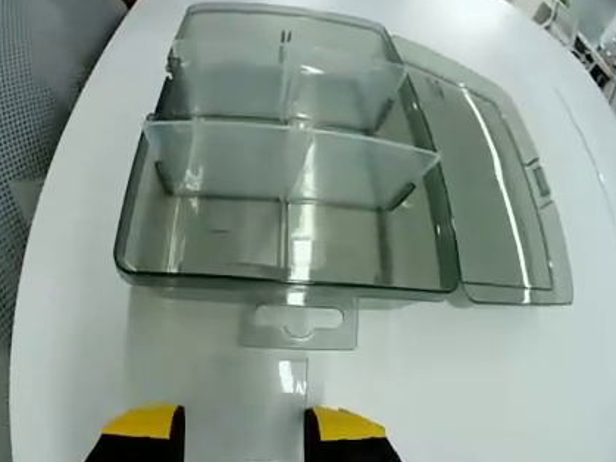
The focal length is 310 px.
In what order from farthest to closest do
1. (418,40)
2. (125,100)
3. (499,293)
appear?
(418,40)
(125,100)
(499,293)

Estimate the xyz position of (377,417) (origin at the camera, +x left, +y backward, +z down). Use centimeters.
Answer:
(-3.5, -11.9, 8.0)

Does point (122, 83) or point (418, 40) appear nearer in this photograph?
point (122, 83)

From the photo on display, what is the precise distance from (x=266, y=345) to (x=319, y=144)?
0.07m

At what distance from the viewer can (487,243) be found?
0.449ft

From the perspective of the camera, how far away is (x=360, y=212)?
0.15 metres

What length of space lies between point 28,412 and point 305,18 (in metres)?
0.25

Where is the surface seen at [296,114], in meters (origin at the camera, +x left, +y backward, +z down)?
(0.004, -0.168, -0.066)

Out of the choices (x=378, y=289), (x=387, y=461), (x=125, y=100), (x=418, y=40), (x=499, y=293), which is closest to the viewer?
(x=387, y=461)

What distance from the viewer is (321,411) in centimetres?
9.5

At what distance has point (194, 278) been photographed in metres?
0.08

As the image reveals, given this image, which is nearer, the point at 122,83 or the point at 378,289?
the point at 378,289

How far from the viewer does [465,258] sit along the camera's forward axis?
0.417 feet

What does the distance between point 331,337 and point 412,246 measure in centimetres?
6.2

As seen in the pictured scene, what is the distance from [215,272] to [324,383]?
0.07 meters

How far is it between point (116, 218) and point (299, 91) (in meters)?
0.11

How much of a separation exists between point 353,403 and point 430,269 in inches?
2.55

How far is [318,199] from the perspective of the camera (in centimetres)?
15.1

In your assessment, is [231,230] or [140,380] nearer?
[140,380]

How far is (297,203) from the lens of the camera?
0.485 ft

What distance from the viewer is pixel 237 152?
0.369 ft

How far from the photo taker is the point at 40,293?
4.12 inches

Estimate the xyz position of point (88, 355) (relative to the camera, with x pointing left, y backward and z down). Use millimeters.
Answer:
(92, -101, 52)
